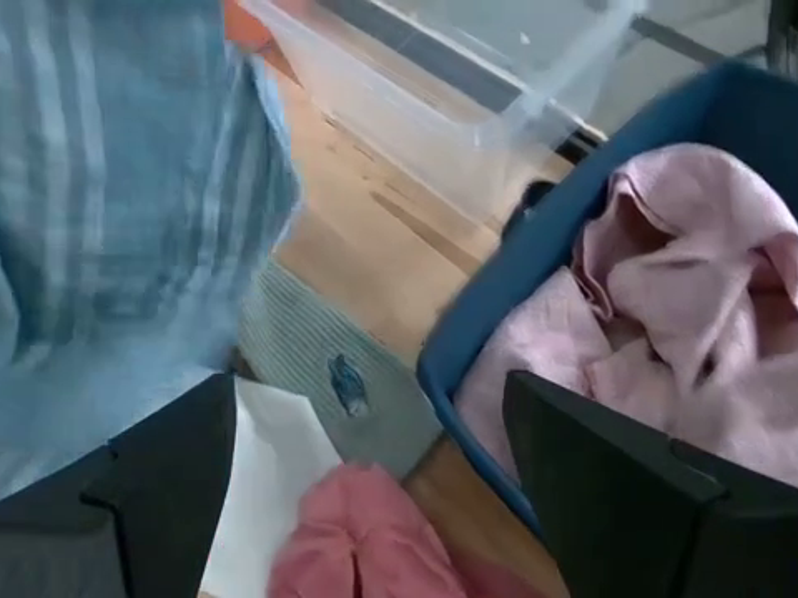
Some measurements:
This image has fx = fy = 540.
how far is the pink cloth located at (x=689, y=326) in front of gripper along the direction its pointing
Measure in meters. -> 0.153
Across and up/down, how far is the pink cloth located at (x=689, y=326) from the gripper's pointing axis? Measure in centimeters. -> 17.1 to the right, 5.3 down
